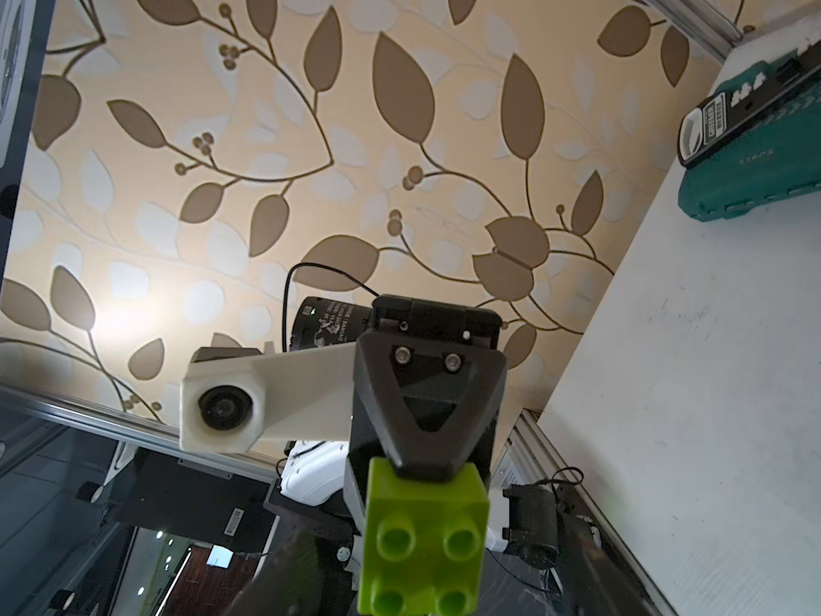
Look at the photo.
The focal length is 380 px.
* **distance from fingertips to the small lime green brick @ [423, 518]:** 1.2 cm.
